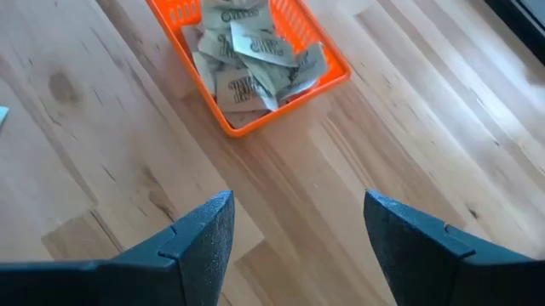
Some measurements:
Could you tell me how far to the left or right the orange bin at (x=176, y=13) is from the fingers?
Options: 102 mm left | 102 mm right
102 mm left
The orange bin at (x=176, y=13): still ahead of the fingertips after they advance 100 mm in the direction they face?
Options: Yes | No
Yes
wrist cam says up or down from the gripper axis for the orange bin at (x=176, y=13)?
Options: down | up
up
